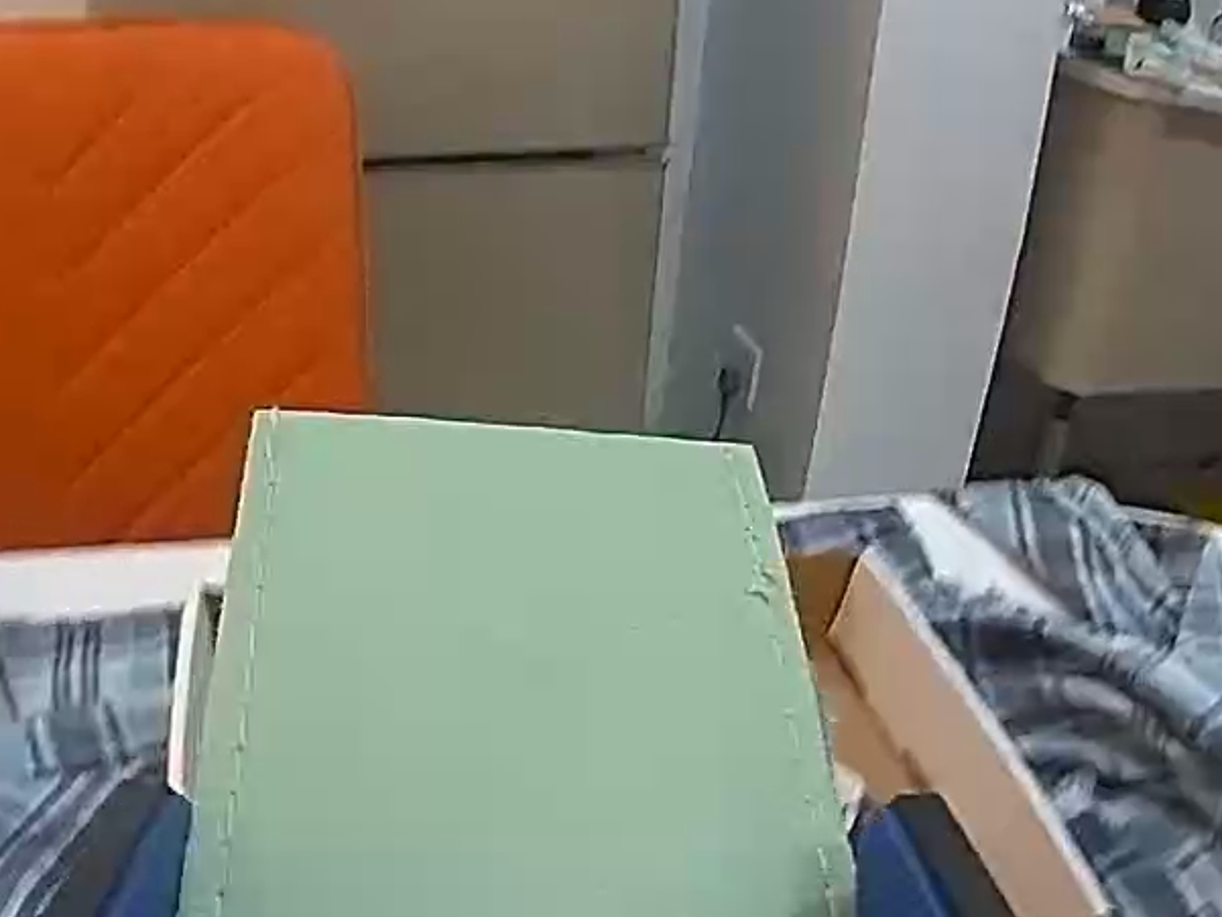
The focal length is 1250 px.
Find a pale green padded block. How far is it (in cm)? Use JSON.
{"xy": [519, 867], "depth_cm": 11.5}
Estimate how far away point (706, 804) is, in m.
0.121
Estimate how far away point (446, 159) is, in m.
1.072
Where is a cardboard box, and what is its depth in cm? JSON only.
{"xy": [903, 710], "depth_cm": 40.8}
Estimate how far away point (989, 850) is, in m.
0.353
